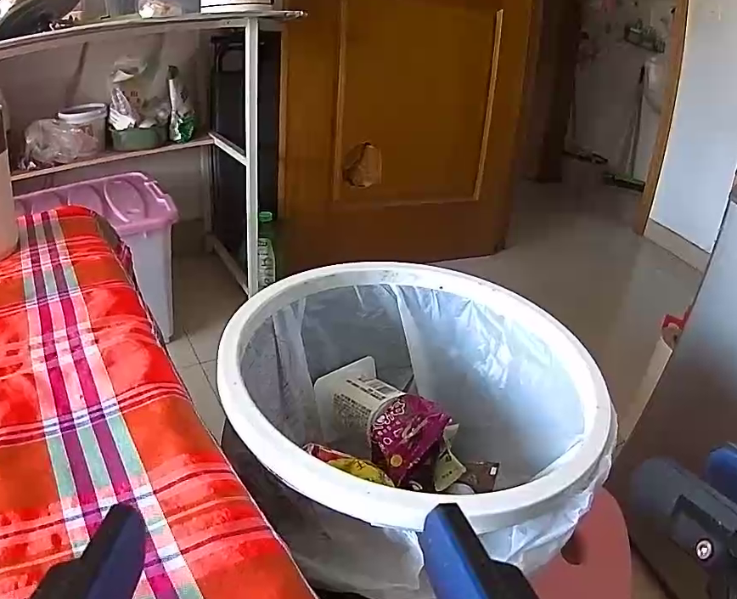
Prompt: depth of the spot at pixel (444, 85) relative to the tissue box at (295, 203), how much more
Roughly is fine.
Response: No tissue box in view, so I can't say.

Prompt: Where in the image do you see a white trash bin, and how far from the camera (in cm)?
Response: (595, 404), 29cm

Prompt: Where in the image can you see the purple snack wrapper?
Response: (408, 426)

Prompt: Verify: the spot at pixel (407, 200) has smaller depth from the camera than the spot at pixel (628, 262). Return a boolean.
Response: True

